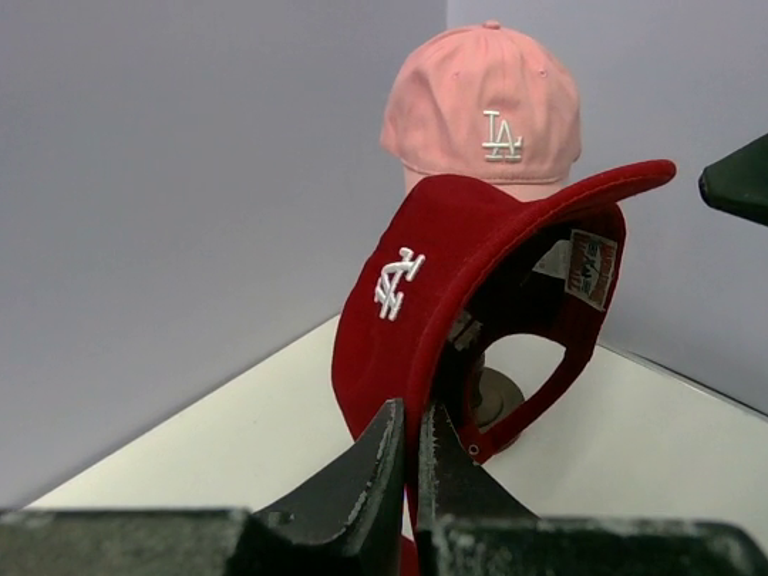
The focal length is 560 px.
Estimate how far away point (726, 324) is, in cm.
78.6
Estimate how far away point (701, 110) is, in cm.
66.8
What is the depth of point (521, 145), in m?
0.436
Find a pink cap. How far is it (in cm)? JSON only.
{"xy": [484, 105], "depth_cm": 43.1}
